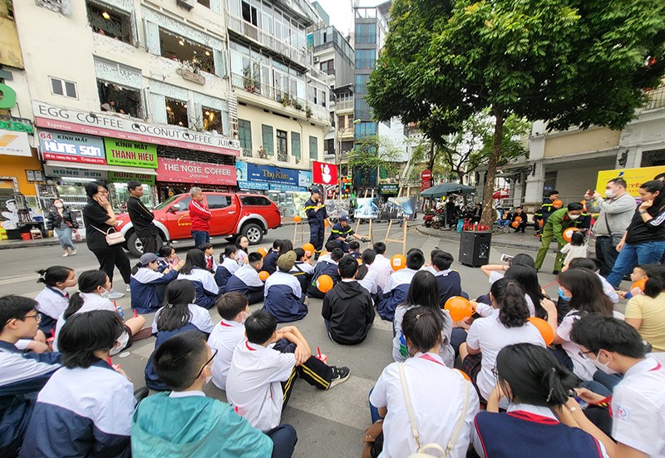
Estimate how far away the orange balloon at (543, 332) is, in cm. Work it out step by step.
Endpoints: (531, 316), (551, 344)
True span ≈ 28.2 cm
Apparent span = √((551 - 531)² + (344 - 316)²) = 34 px
Focal length ≈ 260 px
Depth = focal length × true span / apparent span = 260 × 28.2 / 34 = 215.6 cm
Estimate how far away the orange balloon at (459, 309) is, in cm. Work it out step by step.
Endpoints: (451, 297), (466, 319)
True span ≈ 29.0 cm
Apparent span = √((466 - 451)² + (319 - 297)²) = 27 px
Depth = focal length × true span / apparent span = 260 × 29.0 / 27 = 279.3 cm
